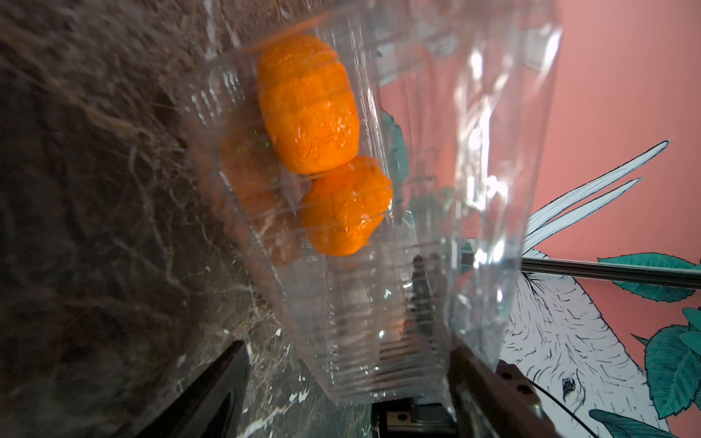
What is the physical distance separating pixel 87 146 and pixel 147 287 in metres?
0.04

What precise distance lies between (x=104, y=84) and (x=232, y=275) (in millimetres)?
77

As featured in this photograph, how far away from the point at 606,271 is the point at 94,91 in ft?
3.73

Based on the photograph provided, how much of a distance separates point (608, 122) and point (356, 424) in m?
0.69

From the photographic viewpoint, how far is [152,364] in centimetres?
8.1

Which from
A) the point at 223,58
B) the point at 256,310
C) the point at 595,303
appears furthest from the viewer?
the point at 595,303

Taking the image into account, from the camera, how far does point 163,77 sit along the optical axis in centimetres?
8.1

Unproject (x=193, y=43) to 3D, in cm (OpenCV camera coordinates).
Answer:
(-5.5, -5.8, 9.1)

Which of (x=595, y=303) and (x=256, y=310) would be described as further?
(x=595, y=303)

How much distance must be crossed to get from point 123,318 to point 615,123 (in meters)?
0.74

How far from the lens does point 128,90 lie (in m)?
0.07

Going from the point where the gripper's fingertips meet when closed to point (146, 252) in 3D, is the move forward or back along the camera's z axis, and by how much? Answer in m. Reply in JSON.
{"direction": "back", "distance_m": 0.017}

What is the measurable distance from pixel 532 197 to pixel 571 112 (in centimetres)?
22.5

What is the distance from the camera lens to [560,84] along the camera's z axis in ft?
1.45

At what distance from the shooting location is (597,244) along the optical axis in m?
0.72

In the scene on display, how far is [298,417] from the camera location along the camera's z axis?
0.19m

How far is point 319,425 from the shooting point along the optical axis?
23.5cm

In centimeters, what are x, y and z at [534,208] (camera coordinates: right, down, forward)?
(51.7, -0.9, 66.7)

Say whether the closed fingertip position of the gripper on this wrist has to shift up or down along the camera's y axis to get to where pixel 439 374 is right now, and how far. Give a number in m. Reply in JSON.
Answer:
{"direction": "down", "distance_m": 0.033}

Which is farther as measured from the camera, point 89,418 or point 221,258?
point 221,258

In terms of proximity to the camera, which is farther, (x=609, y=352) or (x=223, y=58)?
(x=609, y=352)

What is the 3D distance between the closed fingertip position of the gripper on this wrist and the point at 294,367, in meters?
0.11

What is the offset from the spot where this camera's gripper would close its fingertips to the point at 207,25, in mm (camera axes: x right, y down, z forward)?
(-53, -119, 0)

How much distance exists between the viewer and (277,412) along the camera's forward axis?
15.9 centimetres

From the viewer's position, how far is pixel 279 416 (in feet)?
0.53

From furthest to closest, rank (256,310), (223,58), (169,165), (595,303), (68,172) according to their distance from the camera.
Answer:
(595,303) → (256,310) → (223,58) → (169,165) → (68,172)

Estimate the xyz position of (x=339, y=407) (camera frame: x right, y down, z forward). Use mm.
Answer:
(-6, 222, 299)
